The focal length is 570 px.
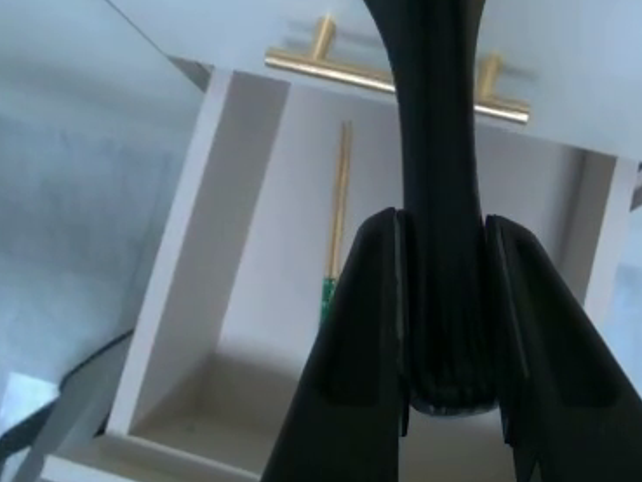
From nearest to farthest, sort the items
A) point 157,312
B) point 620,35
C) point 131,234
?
point 620,35
point 157,312
point 131,234

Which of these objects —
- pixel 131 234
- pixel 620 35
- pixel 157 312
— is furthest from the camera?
pixel 131 234

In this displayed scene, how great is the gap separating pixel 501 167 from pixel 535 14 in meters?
0.338

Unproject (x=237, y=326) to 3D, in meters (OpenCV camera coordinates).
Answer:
(-0.082, 0.087, 0.595)

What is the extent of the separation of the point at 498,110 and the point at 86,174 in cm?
92.4

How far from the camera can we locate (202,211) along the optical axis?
49.1 cm

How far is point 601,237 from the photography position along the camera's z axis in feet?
1.272

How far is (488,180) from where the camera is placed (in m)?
0.555

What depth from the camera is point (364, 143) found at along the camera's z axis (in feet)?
1.950

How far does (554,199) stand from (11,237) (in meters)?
0.958

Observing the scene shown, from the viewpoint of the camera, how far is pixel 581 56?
0.850 feet

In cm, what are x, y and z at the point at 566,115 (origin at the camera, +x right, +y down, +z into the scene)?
(15.1, -7.7, 33.1)

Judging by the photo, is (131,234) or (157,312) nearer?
(157,312)

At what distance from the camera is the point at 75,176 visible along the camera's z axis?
1.079 m

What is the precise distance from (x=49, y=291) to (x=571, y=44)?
1.028m

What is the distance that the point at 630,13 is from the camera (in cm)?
21.4

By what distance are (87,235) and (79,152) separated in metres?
0.152

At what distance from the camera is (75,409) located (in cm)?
72.6

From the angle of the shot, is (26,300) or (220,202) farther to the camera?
(26,300)

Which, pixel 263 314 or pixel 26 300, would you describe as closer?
pixel 263 314

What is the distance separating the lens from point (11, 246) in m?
1.095

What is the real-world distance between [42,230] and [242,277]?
0.640 meters

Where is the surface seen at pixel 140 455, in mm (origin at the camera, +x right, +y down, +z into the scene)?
(-134, 162, 447)
